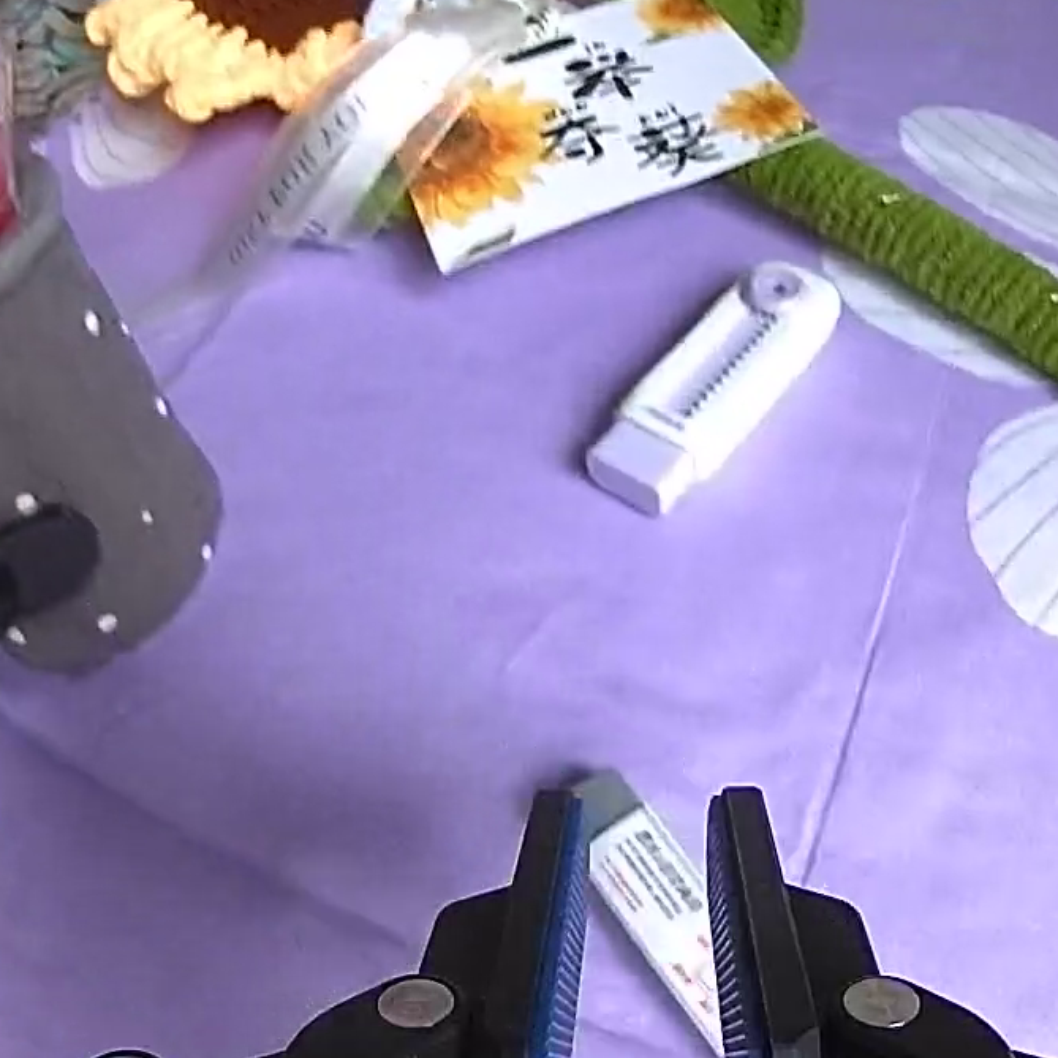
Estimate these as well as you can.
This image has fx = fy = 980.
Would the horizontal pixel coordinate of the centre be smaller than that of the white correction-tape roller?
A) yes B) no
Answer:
A)
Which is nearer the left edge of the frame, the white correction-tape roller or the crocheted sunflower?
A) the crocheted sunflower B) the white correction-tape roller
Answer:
A)
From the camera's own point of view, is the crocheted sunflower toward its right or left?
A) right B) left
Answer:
B)
